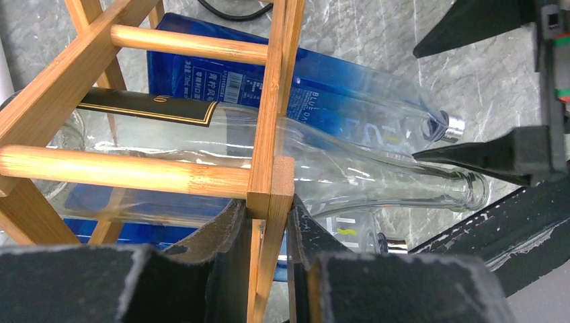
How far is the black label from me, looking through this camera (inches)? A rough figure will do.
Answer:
6 inches
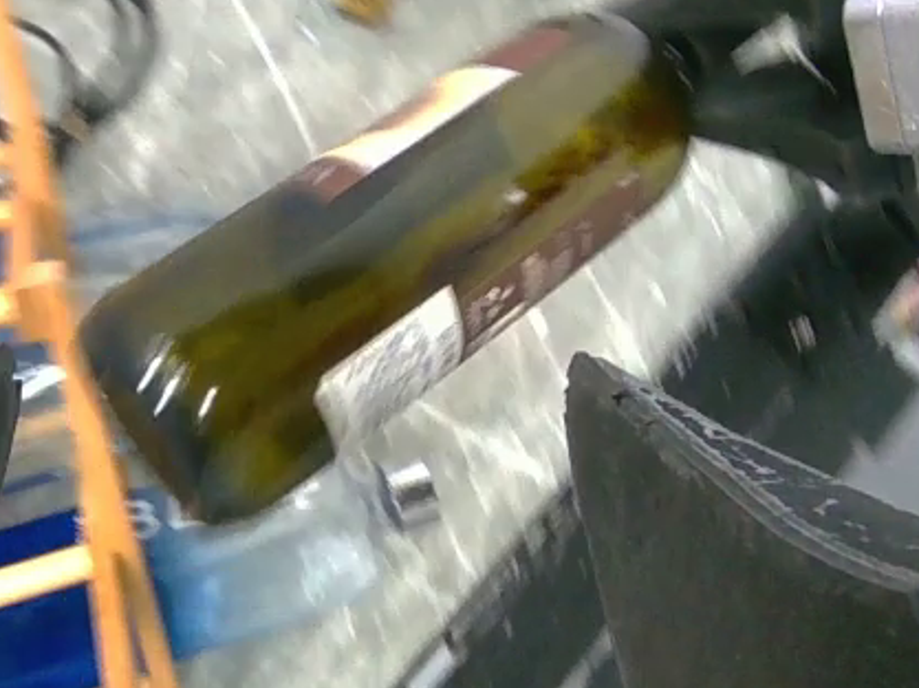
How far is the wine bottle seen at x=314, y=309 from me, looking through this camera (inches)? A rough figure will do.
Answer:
9 inches
